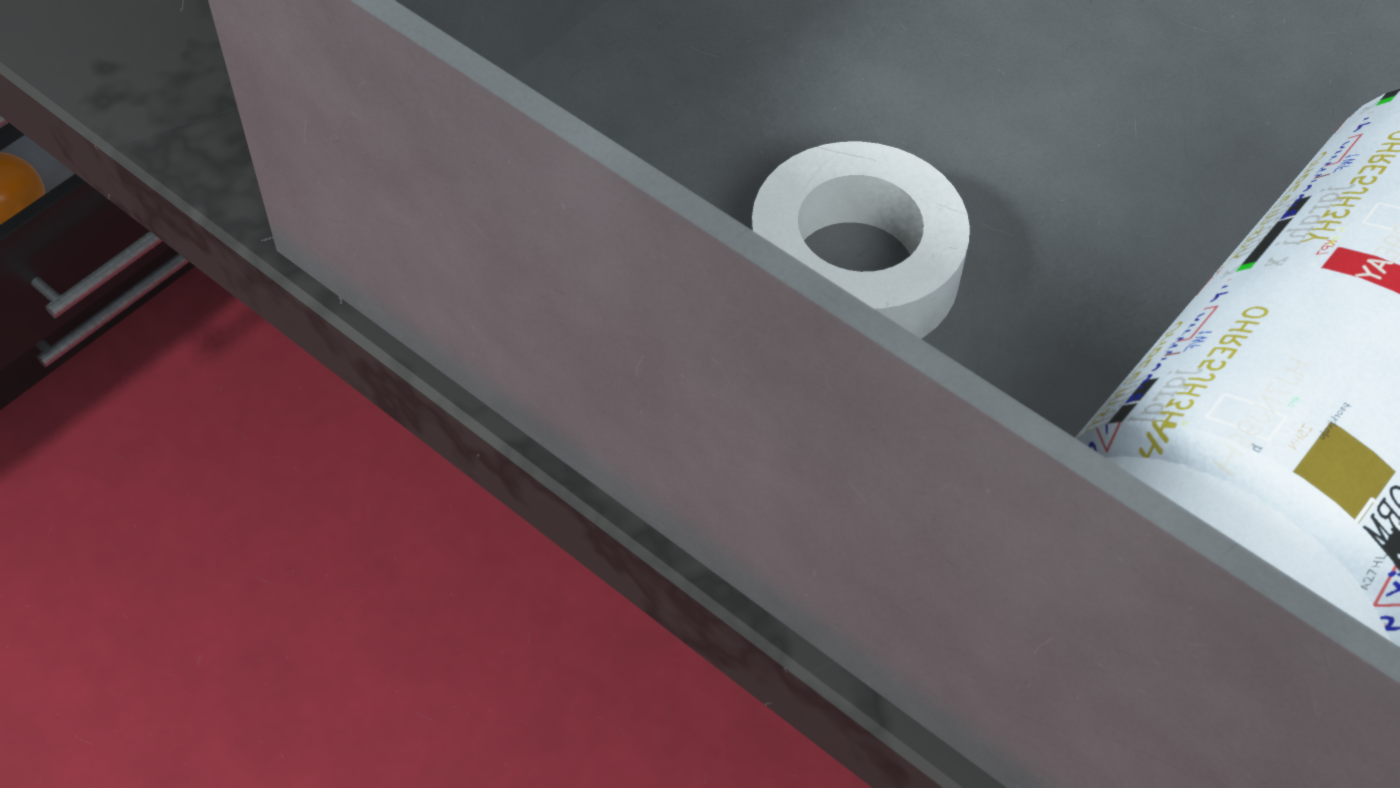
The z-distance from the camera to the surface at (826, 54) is 51.4 cm.
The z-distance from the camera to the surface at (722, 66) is 51.1 cm.
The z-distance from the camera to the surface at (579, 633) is 134.5 cm.
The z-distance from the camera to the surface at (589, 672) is 132.7 cm.
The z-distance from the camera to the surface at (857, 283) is 44.3 cm.
